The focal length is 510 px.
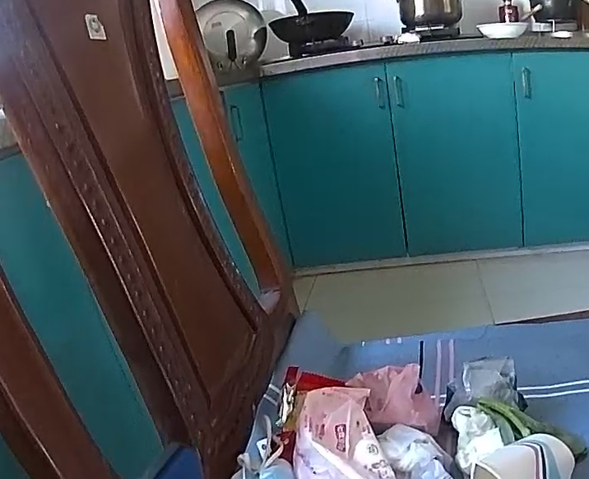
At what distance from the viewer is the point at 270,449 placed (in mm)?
379

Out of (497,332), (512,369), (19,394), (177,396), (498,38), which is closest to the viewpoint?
(19,394)

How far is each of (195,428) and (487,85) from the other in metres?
1.52

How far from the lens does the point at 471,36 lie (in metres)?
1.54

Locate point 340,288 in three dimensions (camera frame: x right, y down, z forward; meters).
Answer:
(0.163, 0.171, 1.765)

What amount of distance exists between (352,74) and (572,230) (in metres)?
0.96

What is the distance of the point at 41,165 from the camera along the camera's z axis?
0.28 meters

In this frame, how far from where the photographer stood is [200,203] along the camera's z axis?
0.46m

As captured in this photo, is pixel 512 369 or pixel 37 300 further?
pixel 37 300

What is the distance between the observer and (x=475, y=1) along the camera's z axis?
1889mm

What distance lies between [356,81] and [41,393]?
61.20 inches

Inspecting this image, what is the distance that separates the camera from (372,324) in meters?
1.49

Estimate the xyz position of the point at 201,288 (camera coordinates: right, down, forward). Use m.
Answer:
(-0.080, 0.039, 0.423)

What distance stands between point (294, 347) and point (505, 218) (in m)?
1.36

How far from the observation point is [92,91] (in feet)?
1.11

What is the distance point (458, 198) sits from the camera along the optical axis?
1.69m

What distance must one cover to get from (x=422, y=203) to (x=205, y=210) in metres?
1.36

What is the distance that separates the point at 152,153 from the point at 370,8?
183.3 cm

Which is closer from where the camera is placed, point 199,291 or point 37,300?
point 199,291

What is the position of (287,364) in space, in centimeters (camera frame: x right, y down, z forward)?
(-1.0, 13.4, 53.8)

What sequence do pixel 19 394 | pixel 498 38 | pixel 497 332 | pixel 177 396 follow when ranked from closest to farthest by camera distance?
pixel 19 394 < pixel 177 396 < pixel 497 332 < pixel 498 38

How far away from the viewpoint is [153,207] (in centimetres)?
38.7

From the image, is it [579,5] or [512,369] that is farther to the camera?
[579,5]
